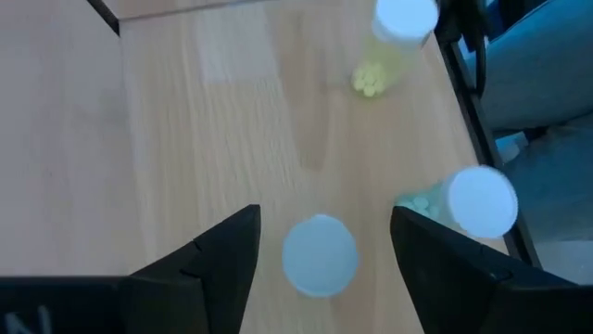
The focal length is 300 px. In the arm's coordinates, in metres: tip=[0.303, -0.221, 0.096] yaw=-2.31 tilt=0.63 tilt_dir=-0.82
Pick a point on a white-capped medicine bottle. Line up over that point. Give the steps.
White-capped medicine bottle: pixel (320, 257)
Where the gripper would land: (326, 221)
Offset right in the image ≈ -0.003 m
Offset up in the image ≈ -0.012 m
Image right, in the arm's axes = (cos(yaw), sin(yaw)) = (cos(-2.31), sin(-2.31)) = (-0.674, -0.739)
Image up, in the arm's axes = (-sin(yaw), cos(yaw)) = (0.739, -0.674)
Move = offset right × image right + offset up × image up = -0.003 × (-0.674, -0.739) + (-0.012) × (0.739, -0.674) = (-0.007, 0.010) m
New position = tip + move = (0.303, -0.221) + (-0.007, 0.010) = (0.296, -0.211) m
Distance to move = √((-0.007)² + 0.010²) = 0.012 m
Lined up before the move (within 0.02 m)? 0.012 < 0.02, so yes
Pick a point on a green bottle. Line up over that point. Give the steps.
Green bottle: pixel (473, 202)
Where the gripper would land: (326, 221)
Offset right in the image ≈ 0.053 m
Offset up in the image ≈ 0.007 m
Image right, in the arm's axes = (cos(yaw), sin(yaw)) = (cos(-2.31), sin(-2.31)) = (-0.674, -0.739)
Image up, in the arm's axes = (-sin(yaw), cos(yaw)) = (0.739, -0.674)
Move = offset right × image right + offset up × image up = 0.053 × (-0.674, -0.739) + 0.007 × (0.739, -0.674) = (-0.031, -0.044) m
New position = tip + move = (0.303, -0.221) + (-0.031, -0.044) = (0.272, -0.265) m
Distance to move = √((-0.031)² + (-0.044)²) = 0.054 m
Lined up before the move (within 0.02 m)? 0.054 ≥ 0.02, so no
